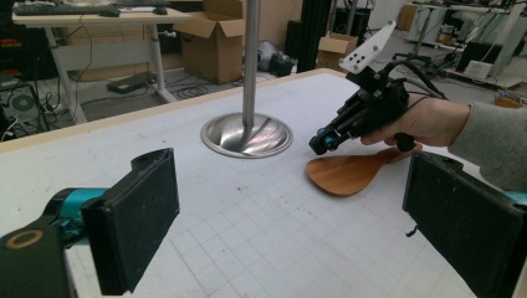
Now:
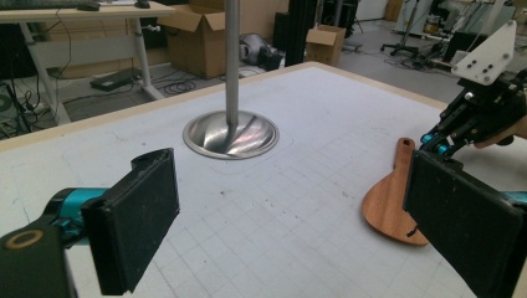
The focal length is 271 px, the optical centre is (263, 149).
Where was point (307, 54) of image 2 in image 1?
[319, 61]
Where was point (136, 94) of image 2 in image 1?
[150, 98]
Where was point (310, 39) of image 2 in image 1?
[321, 46]
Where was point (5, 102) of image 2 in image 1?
[28, 102]
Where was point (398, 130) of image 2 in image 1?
hidden
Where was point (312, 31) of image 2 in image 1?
[324, 39]
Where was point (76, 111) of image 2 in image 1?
[92, 112]
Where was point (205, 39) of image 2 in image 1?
[219, 45]
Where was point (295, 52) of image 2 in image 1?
[307, 59]
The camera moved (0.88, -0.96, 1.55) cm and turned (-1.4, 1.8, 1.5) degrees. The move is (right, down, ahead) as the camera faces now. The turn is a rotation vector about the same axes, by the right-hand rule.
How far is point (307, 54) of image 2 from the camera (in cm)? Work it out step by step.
In image 1: (319, 61)
Lens distortion: small
With the camera's turn undone = (319, 61) rotated by (1.4, -1.8, -1.5) degrees = (308, 53)
Shift in x = 308 − 307 = 1 px, too small to triangulate
Depth ≈ 265.3 cm
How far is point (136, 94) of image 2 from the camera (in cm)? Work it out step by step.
In image 1: (150, 98)
Lens distortion: small
With the camera's turn undone = (150, 98) rotated by (1.4, -1.8, -1.5) degrees = (138, 94)
Shift in x = 138 − 136 = 2 px, too small to triangulate
Depth ≈ 196.0 cm
